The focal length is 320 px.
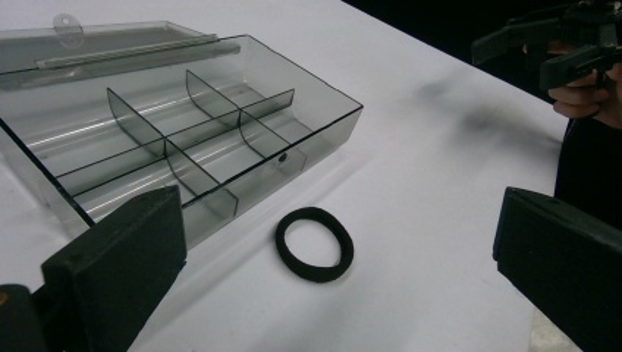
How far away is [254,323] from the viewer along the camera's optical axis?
0.15m

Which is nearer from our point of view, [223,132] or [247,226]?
[247,226]

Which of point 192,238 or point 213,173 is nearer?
point 192,238

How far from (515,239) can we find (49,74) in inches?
8.93

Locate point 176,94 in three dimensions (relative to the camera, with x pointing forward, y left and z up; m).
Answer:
(0.253, 0.107, 0.065)

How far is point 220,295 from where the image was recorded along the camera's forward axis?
0.502 ft

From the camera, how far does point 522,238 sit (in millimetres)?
76

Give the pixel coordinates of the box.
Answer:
[176,132]

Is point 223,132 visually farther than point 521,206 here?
Yes

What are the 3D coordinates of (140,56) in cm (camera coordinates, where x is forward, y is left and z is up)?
(20.5, 11.1, 7.8)

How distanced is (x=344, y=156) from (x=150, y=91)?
0.515 feet

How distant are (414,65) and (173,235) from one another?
0.46m

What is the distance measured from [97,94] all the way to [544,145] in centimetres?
45.8

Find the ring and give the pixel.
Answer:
(314,244)

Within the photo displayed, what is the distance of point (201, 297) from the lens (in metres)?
0.15

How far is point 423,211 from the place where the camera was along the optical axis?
237 mm

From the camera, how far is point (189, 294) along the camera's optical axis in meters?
0.15

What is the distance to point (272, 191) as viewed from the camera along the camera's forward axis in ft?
0.66

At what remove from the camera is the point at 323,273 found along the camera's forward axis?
0.17 metres
